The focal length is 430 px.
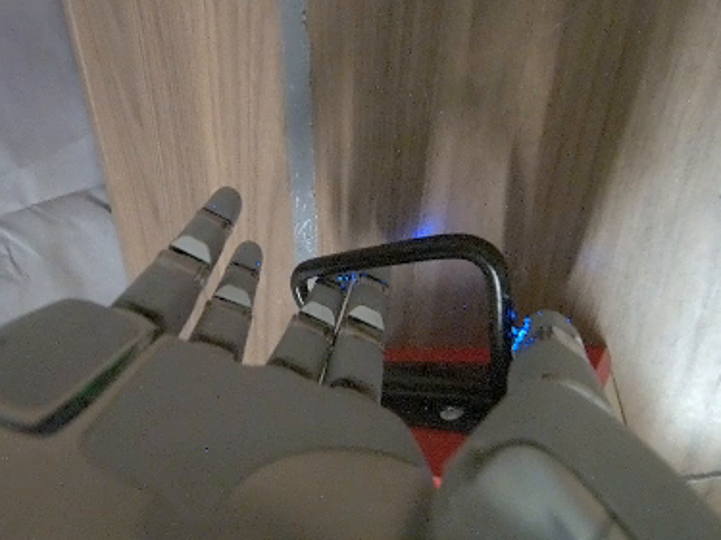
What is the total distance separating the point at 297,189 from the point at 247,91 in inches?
2.37

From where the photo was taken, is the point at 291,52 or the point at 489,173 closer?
the point at 489,173

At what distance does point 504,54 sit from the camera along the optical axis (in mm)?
163

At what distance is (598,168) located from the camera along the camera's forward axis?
160 mm

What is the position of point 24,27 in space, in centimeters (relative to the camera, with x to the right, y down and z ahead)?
(-26.7, -17.8, 30.6)

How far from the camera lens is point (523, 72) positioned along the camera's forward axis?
16.1cm

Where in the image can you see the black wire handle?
(402, 252)

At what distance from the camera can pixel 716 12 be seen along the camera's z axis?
0.428 ft

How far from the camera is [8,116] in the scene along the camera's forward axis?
1.024 feet

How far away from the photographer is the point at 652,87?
0.144 meters

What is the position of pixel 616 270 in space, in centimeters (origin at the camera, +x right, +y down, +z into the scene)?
(9.2, 0.0, 16.9)

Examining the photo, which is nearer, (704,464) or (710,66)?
(710,66)

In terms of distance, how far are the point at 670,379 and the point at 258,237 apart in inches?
8.65

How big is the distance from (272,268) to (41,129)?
9.72 inches

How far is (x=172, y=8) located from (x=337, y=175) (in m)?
0.151

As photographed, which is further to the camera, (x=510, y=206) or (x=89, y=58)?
(x=89, y=58)

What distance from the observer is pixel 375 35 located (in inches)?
7.34

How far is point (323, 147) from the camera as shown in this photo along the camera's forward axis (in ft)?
0.734
